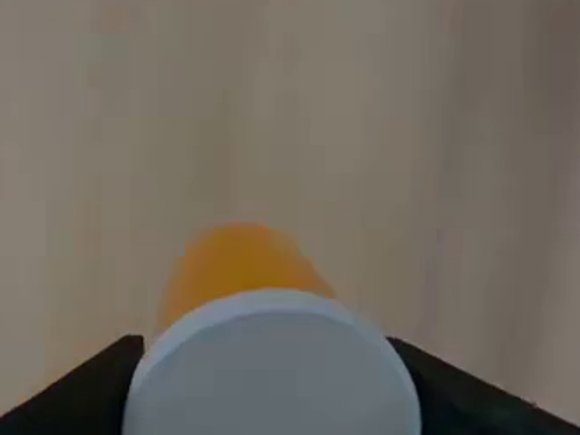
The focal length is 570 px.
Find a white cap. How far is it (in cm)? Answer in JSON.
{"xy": [273, 411], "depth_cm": 8.2}
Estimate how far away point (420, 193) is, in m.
0.26
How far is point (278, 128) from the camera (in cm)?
21.9
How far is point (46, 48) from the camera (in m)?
0.23
